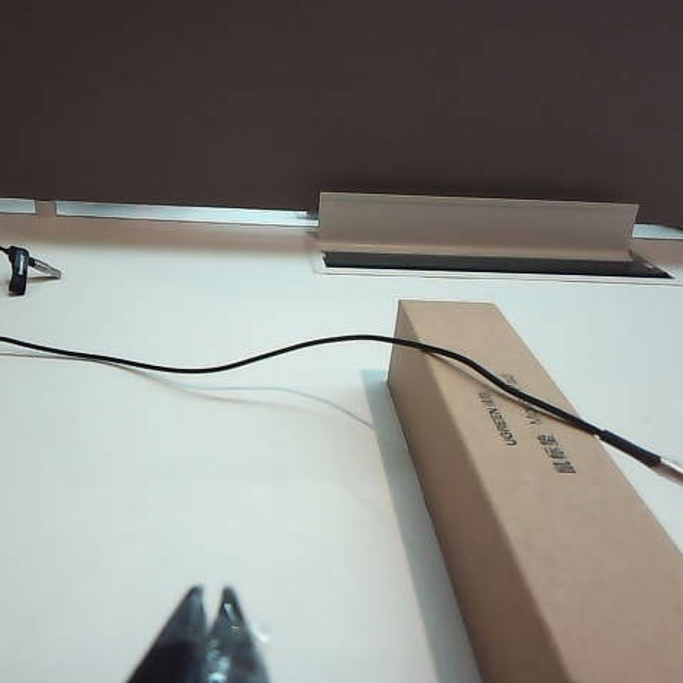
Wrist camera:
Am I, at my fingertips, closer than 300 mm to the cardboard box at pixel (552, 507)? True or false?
True
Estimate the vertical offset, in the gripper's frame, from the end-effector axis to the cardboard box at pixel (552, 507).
Down 104 mm
